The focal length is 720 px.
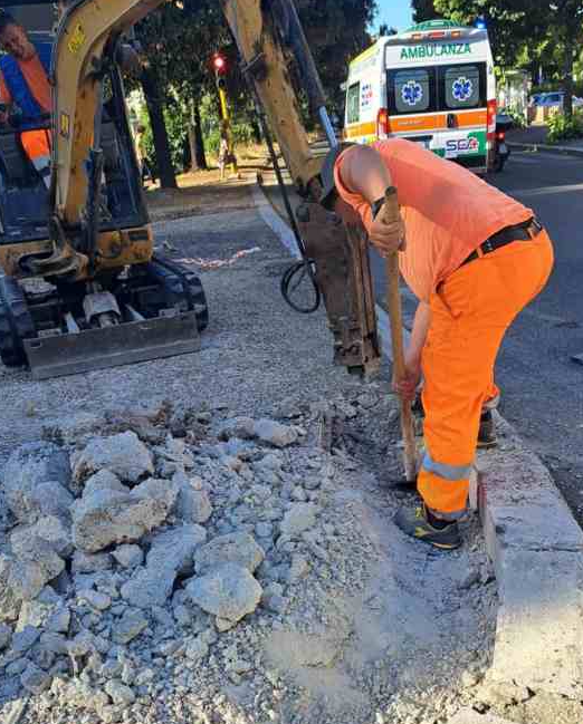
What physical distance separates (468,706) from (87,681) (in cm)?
116

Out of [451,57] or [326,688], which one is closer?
[326,688]

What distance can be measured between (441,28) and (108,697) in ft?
46.7

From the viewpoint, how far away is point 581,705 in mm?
1985

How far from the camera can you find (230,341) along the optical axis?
20.2 feet

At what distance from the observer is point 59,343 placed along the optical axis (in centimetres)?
563

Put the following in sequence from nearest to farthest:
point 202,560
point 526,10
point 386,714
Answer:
point 386,714 → point 202,560 → point 526,10

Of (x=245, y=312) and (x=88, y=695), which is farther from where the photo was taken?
(x=245, y=312)

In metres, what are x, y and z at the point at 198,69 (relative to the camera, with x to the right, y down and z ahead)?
(-2.47, -7.74, 19.18)

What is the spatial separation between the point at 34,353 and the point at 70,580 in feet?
10.7

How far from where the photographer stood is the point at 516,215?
2.57 m

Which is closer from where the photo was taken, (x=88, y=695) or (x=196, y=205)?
(x=88, y=695)

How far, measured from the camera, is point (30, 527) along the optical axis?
292 centimetres

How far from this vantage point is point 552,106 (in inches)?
1483

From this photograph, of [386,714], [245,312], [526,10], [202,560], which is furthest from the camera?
[526,10]

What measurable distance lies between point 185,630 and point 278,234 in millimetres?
9629

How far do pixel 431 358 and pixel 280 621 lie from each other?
3.54 ft

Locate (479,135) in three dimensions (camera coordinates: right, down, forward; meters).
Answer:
(3.68, -4.44, 14.10)

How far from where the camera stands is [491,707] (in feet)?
6.64

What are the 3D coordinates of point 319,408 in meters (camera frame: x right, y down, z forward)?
(0.16, 0.27, 4.16)

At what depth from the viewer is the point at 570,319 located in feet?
19.5

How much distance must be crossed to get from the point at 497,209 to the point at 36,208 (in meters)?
5.03

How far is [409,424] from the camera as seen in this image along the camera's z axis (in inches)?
124
